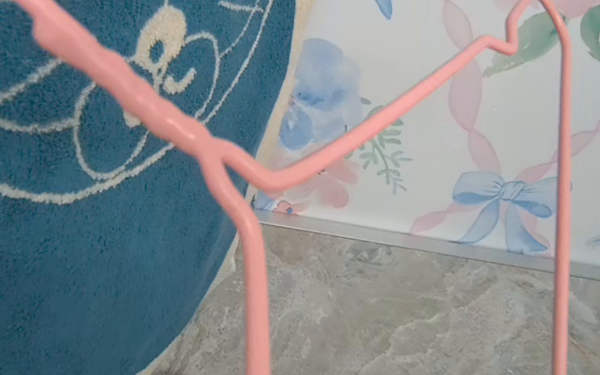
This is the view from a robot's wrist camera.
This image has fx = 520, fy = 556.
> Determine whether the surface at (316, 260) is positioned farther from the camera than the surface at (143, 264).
yes
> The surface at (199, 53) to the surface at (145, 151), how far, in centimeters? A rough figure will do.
The surface at (145, 151) lies at a distance from the surface at (199, 53) of about 5 cm.
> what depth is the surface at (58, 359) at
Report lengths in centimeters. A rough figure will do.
The camera sees the surface at (58, 359) at a depth of 27 cm.
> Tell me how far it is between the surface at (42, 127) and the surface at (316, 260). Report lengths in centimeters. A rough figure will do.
The vector from the surface at (42, 127) to the surface at (316, 260) has a length of 45 cm.
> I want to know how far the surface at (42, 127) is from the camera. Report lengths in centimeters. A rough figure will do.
The range from the camera to the surface at (42, 127) is 18 cm.
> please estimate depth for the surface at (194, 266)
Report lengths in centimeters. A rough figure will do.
The surface at (194, 266) sits 36 cm from the camera.
